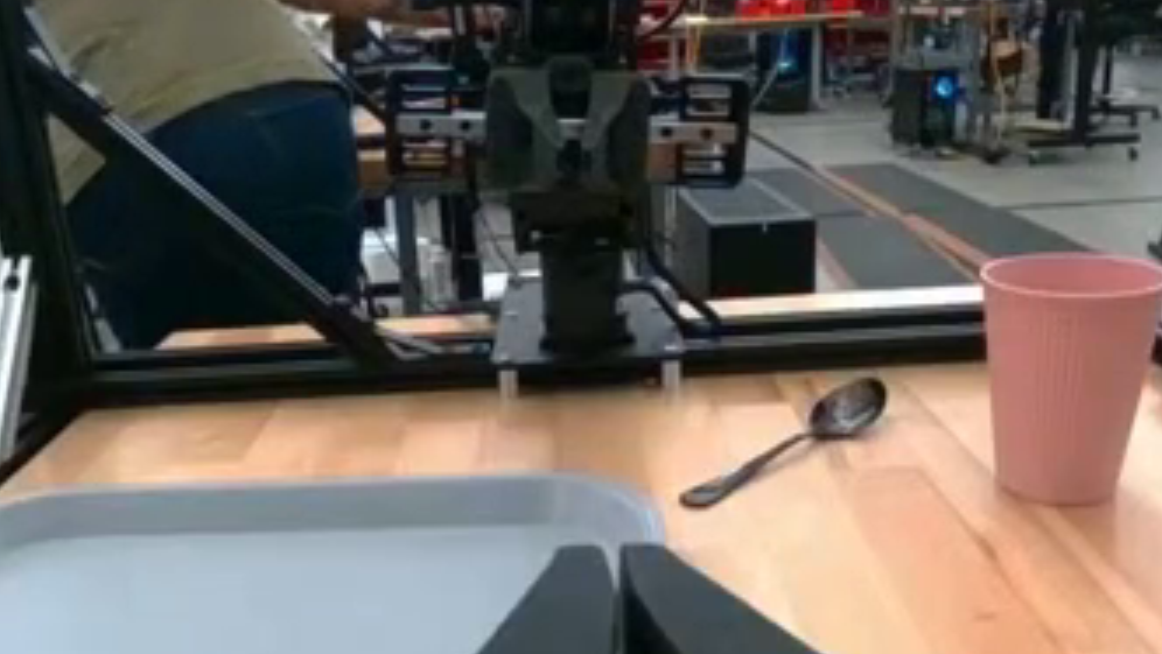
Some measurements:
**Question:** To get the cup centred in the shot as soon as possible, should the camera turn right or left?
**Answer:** right

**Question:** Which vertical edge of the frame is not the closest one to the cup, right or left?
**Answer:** left

